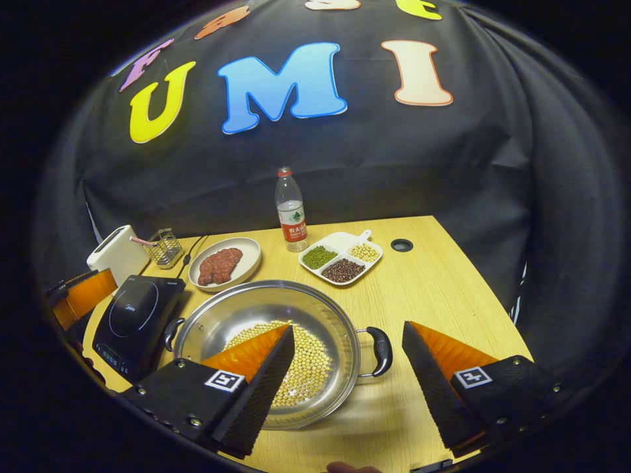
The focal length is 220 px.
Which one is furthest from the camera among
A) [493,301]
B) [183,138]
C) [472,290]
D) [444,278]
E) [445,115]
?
[183,138]

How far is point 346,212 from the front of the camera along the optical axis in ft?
2.009

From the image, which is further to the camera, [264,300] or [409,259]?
[409,259]

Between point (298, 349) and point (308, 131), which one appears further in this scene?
point (308, 131)

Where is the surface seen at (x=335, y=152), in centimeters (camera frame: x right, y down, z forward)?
(4.7, -25.2, 51.7)

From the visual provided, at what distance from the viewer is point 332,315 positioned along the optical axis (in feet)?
0.877

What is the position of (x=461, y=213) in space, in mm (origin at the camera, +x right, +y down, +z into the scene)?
(452, -85, 544)

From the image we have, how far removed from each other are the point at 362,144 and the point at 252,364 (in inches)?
21.98

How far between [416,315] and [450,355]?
24.9 centimetres

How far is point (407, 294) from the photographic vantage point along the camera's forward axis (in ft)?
1.117

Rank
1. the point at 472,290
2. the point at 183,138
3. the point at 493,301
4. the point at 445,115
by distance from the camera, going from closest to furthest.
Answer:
1. the point at 493,301
2. the point at 472,290
3. the point at 445,115
4. the point at 183,138

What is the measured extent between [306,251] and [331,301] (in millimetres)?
236

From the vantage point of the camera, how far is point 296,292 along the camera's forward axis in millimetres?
321

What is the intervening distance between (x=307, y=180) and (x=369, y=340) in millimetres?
472

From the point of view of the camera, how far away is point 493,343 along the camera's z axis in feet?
0.631

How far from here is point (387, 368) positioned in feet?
0.603

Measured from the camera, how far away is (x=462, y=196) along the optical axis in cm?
52.2

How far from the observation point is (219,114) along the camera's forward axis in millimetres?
467

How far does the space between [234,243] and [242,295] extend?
0.289 metres

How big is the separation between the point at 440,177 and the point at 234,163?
0.600 metres

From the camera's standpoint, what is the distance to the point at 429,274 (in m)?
0.370

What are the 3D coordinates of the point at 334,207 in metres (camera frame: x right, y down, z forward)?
(0.055, -0.097, 0.607)

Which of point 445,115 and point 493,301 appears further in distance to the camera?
point 445,115
